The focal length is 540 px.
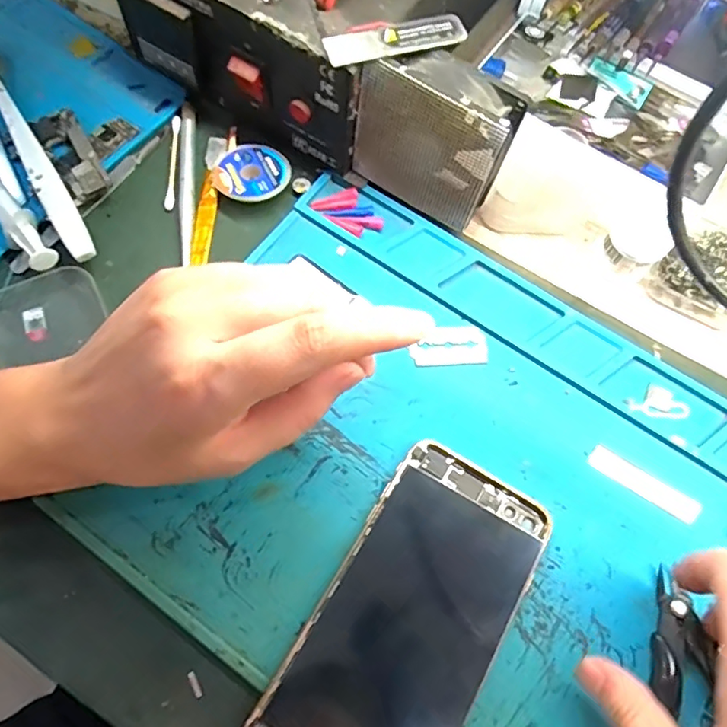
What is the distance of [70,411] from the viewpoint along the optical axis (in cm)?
20.3

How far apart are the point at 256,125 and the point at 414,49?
0.113 metres

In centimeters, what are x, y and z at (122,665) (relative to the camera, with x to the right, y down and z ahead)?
(-10.6, 13.3, 23.7)

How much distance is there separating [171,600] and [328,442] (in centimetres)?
10.1

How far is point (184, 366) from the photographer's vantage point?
6.85 inches

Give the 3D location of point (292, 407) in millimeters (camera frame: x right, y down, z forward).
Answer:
(-27, 17, 209)

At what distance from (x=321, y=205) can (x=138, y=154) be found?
0.118m

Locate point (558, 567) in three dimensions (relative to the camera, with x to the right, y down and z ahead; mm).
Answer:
(94, 98, 259)

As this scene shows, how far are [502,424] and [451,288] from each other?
0.082 meters

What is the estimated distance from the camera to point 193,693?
23.3cm

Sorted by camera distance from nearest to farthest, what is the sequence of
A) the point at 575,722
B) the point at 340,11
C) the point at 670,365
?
the point at 575,722 < the point at 340,11 < the point at 670,365

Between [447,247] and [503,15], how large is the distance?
213mm

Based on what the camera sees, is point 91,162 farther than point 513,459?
Yes

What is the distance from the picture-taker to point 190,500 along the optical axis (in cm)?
26.0

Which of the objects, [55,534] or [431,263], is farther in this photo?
[431,263]

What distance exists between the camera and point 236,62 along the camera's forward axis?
0.944 ft

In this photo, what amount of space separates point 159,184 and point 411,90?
0.160 m

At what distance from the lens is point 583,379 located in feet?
0.963

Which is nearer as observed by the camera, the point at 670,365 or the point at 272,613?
the point at 272,613

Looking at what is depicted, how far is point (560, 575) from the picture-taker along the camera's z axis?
0.847ft

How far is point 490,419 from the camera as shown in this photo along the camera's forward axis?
0.935 feet

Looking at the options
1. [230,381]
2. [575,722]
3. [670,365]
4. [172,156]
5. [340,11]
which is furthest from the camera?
[172,156]

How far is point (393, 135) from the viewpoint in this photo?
294mm
